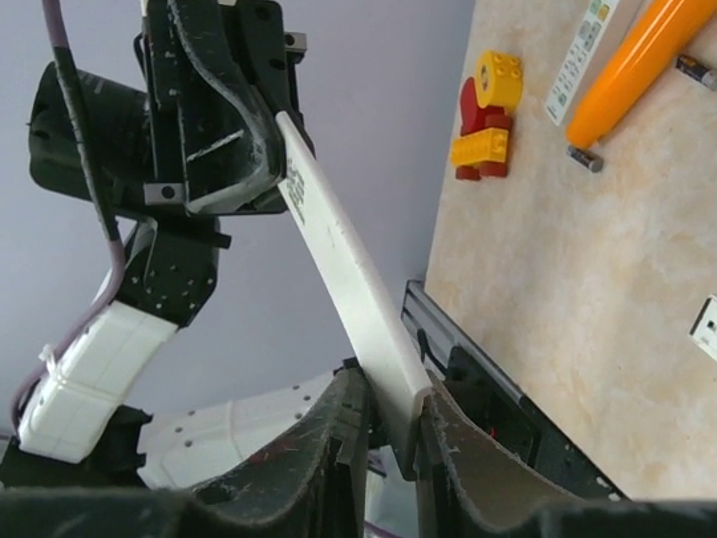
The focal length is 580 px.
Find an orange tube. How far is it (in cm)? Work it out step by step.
Position in the image: (608, 94)
Edge pixels: (629, 33), (667, 66)
Size in pixels = √((667 − 629)² + (66 − 33)²) = 50 px
Physical size ≈ 3.3 cm
Depth = focal length × physical size ÷ size in pixels = 580 × 3.3 ÷ 50 = 38.3 cm
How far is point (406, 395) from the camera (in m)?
0.14
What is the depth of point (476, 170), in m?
0.64
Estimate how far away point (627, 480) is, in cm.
39.8
